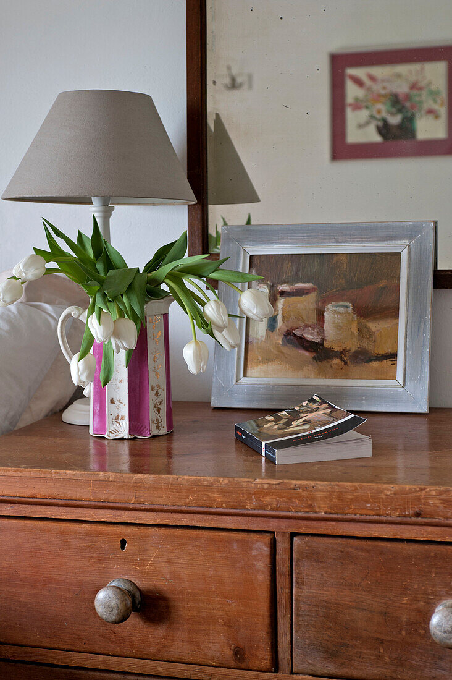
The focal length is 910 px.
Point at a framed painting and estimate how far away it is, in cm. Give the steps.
Pixel: (331, 315)
Opposite edges: (215, 354), (431, 283)
Apparent size = √((431 - 215)² + (354 - 283)²) = 227 px
True size ≈ 37.1 cm
Distance from the camera = focal length · true size / apparent size = 910 · 37.1 / 227 = 148.7 cm
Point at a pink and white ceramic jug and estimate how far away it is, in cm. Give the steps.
Pixel: (130, 382)
Opposite edges: (129, 437), (148, 303)
Apparent size = √((148 - 129)² + (437 - 303)²) = 135 px
True size ≈ 19.7 cm
Distance from the camera = focal length · true size / apparent size = 910 · 19.7 / 135 = 132.8 cm
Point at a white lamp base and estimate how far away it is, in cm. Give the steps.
Pixel: (83, 403)
Opposite edges: (71, 424), (101, 198)
Apparent size = √((101 - 71)² + (424 - 198)²) = 228 px
True size ≈ 36.2 cm
Distance from the camera = focal length · true size / apparent size = 910 · 36.2 / 228 = 144.5 cm
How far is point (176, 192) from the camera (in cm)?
142.2
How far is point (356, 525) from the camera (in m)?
1.142
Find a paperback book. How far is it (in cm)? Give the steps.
Pixel: (306, 434)
Opposite edges: (234, 433), (370, 437)
Apparent size = √((370 - 234)² + (437 - 433)²) = 136 px
True size ≈ 18.4 cm
Distance from the camera = focal length · true size / apparent size = 910 · 18.4 / 136 = 123.1 cm
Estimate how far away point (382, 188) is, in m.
1.520
